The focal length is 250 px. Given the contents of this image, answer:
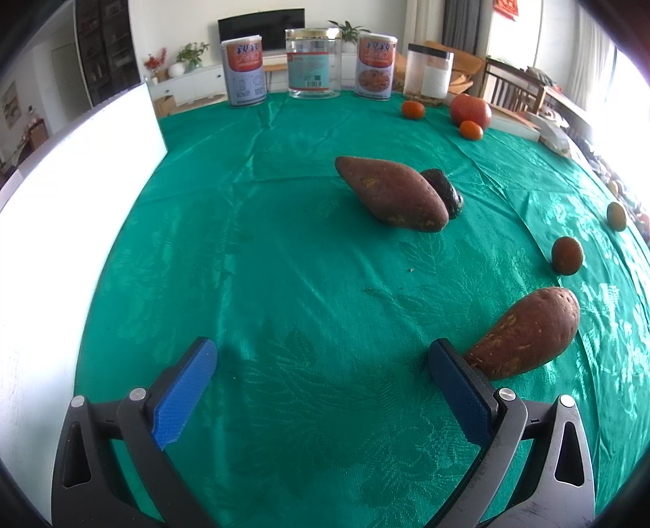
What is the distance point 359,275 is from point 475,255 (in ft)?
0.275

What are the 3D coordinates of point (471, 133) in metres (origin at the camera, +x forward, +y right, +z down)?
(0.256, 0.200, -0.183)

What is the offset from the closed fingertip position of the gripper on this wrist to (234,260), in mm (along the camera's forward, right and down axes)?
(12, -52, -40)

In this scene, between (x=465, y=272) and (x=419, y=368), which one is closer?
(x=419, y=368)

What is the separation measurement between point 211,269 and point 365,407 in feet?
0.365

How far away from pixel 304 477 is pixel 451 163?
10.97 inches

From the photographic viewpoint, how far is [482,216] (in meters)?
0.171

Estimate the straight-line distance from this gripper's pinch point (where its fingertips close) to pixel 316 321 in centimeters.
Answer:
1.4

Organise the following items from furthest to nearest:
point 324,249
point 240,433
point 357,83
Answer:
point 357,83
point 324,249
point 240,433

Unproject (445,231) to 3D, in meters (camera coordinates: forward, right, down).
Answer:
(0.158, 0.085, -0.026)

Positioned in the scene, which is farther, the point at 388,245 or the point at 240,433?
the point at 388,245

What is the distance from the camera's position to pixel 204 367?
0.095m

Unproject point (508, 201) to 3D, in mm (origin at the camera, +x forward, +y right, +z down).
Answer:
(187, 180, -65)

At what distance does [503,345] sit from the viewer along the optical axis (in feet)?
0.283

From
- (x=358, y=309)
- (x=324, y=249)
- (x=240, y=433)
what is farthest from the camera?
(x=324, y=249)

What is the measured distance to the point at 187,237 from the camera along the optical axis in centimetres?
15.4

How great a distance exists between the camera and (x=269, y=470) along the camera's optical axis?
0.079m

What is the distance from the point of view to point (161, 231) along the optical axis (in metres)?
0.159

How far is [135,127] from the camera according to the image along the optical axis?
0.163 metres

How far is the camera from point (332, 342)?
11.4 cm

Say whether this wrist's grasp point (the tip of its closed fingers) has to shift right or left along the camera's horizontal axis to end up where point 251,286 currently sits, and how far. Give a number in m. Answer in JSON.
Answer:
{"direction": "left", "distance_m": 0.038}

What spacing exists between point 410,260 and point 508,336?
7.3cm

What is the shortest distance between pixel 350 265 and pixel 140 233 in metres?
0.163

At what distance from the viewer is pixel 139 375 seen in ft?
0.321

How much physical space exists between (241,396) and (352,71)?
48.2cm

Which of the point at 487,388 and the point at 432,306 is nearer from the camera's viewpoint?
the point at 487,388

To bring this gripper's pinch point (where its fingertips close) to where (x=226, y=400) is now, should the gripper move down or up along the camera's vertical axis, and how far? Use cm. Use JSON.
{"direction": "down", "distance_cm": 2.4}
